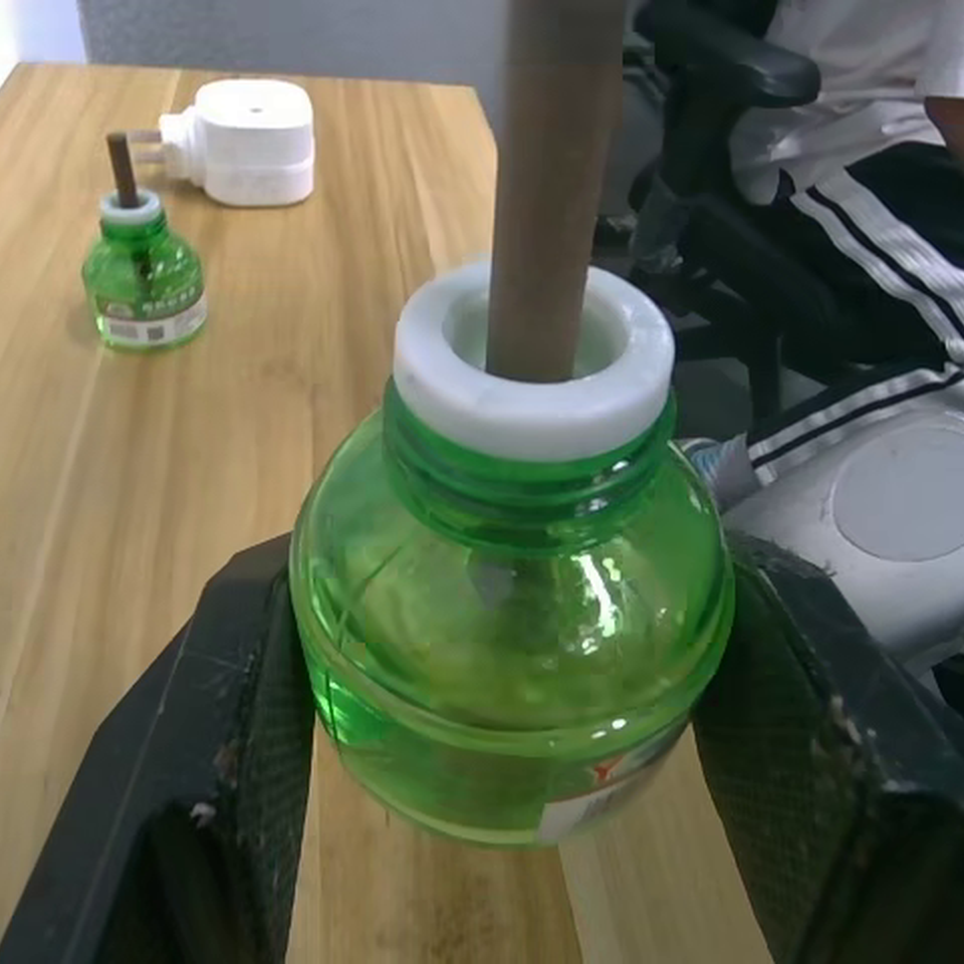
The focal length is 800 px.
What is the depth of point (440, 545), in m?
0.066
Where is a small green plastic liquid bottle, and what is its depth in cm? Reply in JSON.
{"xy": [511, 605], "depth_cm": 6.6}
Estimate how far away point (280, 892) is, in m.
0.069
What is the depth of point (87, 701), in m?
0.187
